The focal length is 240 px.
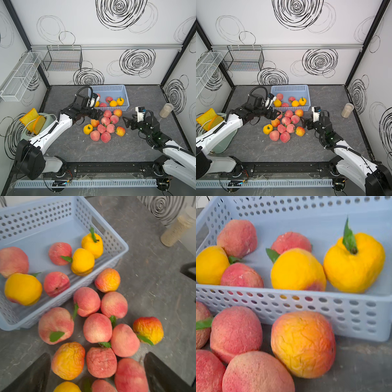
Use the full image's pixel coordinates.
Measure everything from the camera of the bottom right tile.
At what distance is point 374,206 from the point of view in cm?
42.6

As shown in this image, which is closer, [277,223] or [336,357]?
[336,357]

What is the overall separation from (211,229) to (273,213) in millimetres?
130

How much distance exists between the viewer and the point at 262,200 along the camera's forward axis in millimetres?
471

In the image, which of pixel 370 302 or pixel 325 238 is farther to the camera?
pixel 325 238

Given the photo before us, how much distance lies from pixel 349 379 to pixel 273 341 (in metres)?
0.089

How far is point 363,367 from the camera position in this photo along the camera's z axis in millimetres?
277

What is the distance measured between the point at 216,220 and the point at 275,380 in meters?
0.346

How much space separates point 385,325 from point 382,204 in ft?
0.766

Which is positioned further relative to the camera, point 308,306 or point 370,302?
point 308,306

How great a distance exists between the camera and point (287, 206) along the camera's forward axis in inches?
18.35

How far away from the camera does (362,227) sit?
0.413 m

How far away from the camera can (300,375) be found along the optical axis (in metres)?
0.254

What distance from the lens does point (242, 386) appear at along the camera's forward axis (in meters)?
0.215

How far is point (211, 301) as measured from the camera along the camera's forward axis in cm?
33.2

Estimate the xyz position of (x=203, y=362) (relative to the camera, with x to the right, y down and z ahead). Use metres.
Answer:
(-0.100, 0.071, 0.247)

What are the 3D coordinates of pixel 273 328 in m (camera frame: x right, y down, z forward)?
(-0.026, 0.037, 0.269)

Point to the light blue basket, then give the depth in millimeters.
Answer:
(281, 302), 279 millimeters
